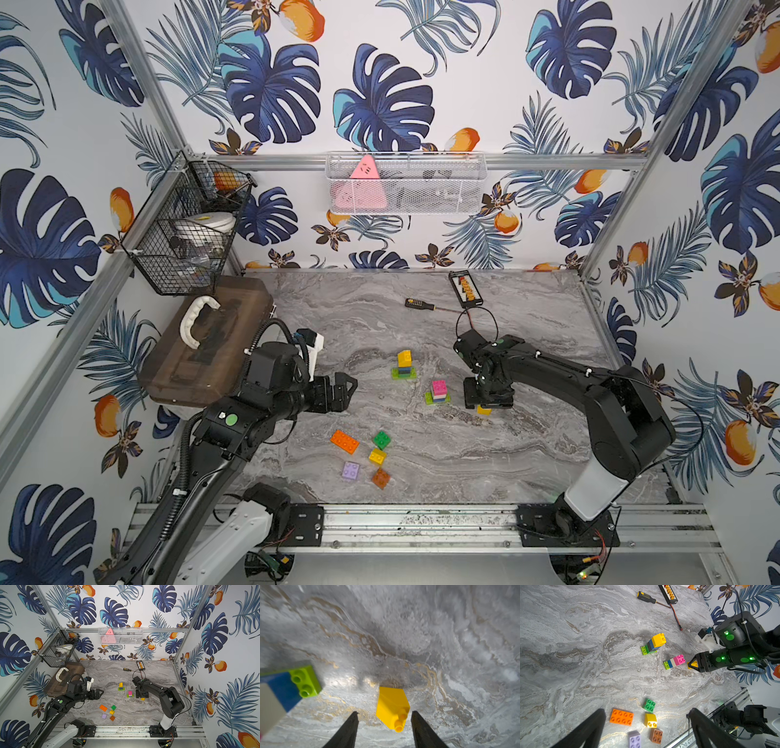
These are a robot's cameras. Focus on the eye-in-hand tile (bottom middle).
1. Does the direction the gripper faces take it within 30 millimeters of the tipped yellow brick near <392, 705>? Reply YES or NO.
YES
